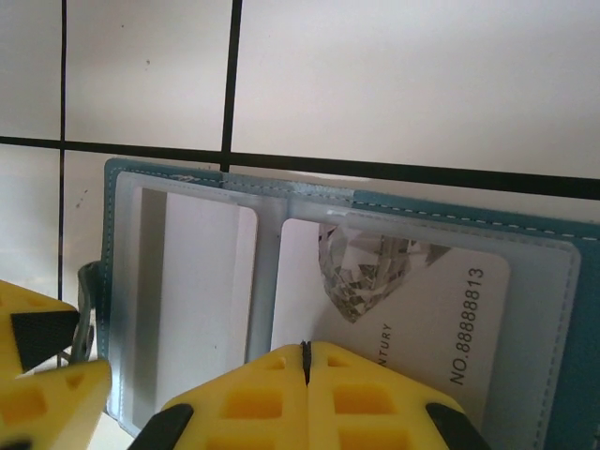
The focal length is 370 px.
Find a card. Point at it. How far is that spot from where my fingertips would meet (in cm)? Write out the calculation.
Where the fingertips would meet: pixel (307, 365), depth ≈ 9.3 cm
Card: pixel (411, 305), depth ≈ 8.3 cm
Ahead = object depth − fingertip depth = 8.3 − 9.3 = -1.0 cm
Right of the fingertips ≈ 2.3 cm
Down from the fingertips ≈ -1.7 cm
Total distance = √(ahead² + right² + down²) = √((-1.0)² + 2.3² + (-1.7)²) = 3.0 cm
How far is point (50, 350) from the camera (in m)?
0.133
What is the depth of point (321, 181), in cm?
10.0
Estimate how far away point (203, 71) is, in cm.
11.9
